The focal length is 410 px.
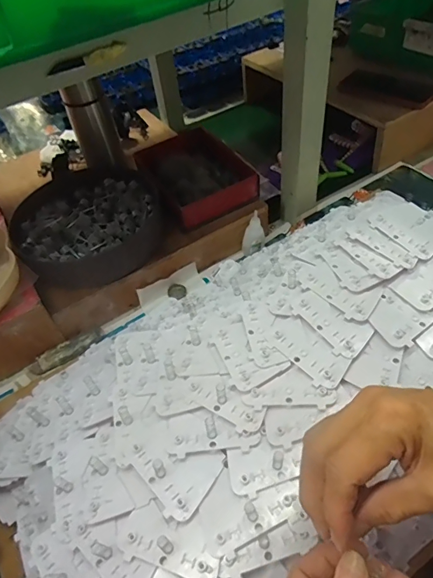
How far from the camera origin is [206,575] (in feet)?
1.033

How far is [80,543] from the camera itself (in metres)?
0.345

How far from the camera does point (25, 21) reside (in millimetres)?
272

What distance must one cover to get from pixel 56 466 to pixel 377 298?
0.359 meters

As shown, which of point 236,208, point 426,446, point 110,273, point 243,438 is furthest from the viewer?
point 236,208

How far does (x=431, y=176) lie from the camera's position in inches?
28.31

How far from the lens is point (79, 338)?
1.857 ft

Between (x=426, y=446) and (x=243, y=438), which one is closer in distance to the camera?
(x=426, y=446)

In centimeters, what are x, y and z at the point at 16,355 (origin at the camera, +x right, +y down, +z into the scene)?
(-26.0, 8.7, 53.9)

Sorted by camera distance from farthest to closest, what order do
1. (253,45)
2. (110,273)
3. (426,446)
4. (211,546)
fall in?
1. (253,45)
2. (110,273)
3. (211,546)
4. (426,446)

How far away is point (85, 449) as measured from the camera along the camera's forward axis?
1.294ft

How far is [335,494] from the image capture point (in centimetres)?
24.7

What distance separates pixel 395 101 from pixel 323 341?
52.7cm

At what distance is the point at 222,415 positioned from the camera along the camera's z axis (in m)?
0.379

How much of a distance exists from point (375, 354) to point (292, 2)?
1.268 feet

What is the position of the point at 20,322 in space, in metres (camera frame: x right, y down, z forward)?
(-0.242, 0.041, 0.509)

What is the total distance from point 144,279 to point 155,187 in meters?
0.149

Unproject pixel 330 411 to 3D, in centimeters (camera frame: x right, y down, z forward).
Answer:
(10.2, 10.9, 36.9)

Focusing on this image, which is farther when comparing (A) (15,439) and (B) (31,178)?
(B) (31,178)

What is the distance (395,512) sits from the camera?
0.813 feet

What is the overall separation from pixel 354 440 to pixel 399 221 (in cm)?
32.2

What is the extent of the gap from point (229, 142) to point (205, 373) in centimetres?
74.3

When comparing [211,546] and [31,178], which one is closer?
[211,546]
